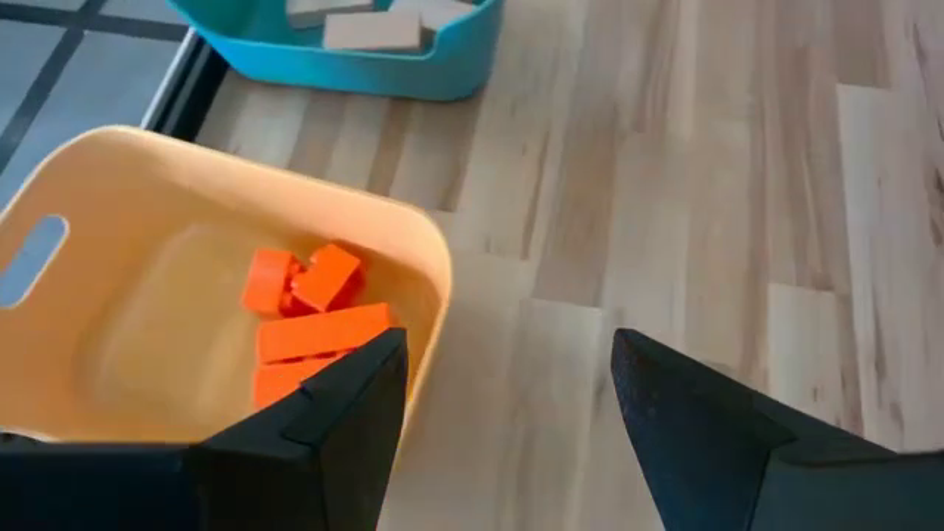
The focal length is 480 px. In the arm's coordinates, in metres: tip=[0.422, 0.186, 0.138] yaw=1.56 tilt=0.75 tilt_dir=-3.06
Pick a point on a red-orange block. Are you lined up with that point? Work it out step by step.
Red-orange block: pixel (329, 332)
Spot straight below the gripper: (521, 417)
Gap right in the picture ≈ -0.091 m
Gap up in the picture ≈ 0.037 m
Picture right, in the arm's axes = (cos(yaw), sin(yaw)) = (cos(1.56), sin(1.56)) = (0.011, 1.000)
Picture up, in the arm's axes = (-sin(yaw), cos(yaw)) = (-1.000, 0.011)
Move = gap right * picture right + gap up * picture up = -0.091 * (0.011, 1.000) + 0.037 * (-1.000, 0.011) = (-0.038, -0.091) m
Goal = tip + move = (0.422, 0.186) + (-0.038, -0.091) = (0.384, 0.095) m
Length of the move = sqrt((-0.038)^2 + (-0.091)^2) = 0.099 m
Lined up (within 0.02 m)? 0.099 >= 0.02, so no
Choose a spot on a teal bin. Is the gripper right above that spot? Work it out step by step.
Teal bin: pixel (276, 53)
Spot straight below the gripper: (521, 417)
Gap right in the picture ≈ -0.137 m
Gap up in the picture ≈ 0.205 m
Picture right, in the arm's axes = (cos(yaw), sin(yaw)) = (cos(1.56), sin(1.56)) = (0.011, 1.000)
Picture up, in the arm's axes = (-sin(yaw), cos(yaw)) = (-1.000, 0.011)
Move = gap right * picture right + gap up * picture up = -0.137 * (0.011, 1.000) + 0.205 * (-1.000, 0.011) = (-0.207, -0.135) m
Goal = tip + move = (0.422, 0.186) + (-0.207, -0.135) = (0.215, 0.051) m
Length of the move = sqrt((-0.207)^2 + (-0.135)^2) = 0.247 m
Lined up (within 0.02 m)? 0.247 >= 0.02, so no
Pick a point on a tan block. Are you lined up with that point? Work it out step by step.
Tan block: pixel (385, 30)
Spot straight below the gripper: (521, 417)
Gap right in the picture ≈ -0.075 m
Gap up in the picture ≈ 0.229 m
Picture right, in the arm's axes = (cos(yaw), sin(yaw)) = (cos(1.56), sin(1.56)) = (0.011, 1.000)
Picture up, in the arm's axes = (-sin(yaw), cos(yaw)) = (-1.000, 0.011)
Move = gap right * picture right + gap up * picture up = -0.075 * (0.011, 1.000) + 0.229 * (-1.000, 0.011) = (-0.230, -0.072) m
Goal = tip + move = (0.422, 0.186) + (-0.230, -0.072) = (0.192, 0.114) m
Length of the move = sqrt((-0.230)^2 + (-0.072)^2) = 0.241 m
Lined up (within 0.02 m)? 0.241 >= 0.02, so no
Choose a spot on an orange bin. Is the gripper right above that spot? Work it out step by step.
Orange bin: pixel (129, 326)
Spot straight below the gripper: (521, 417)
Gap right in the picture ≈ -0.219 m
Gap up in the picture ≈ 0.050 m
Picture right, in the arm's axes = (cos(yaw), sin(yaw)) = (cos(1.56), sin(1.56)) = (0.011, 1.000)
Picture up, in the arm's axes = (-sin(yaw), cos(yaw)) = (-1.000, 0.011)
Move = gap right * picture right + gap up * picture up = -0.219 * (0.011, 1.000) + 0.050 * (-1.000, 0.011) = (-0.052, -0.218) m
Goal = tip + move = (0.422, 0.186) + (-0.052, -0.218) = (0.370, -0.032) m
Length of the move = sqrt((-0.052)^2 + (-0.218)^2) = 0.224 m
Lined up (within 0.02 m)? 0.224 >= 0.02, so no
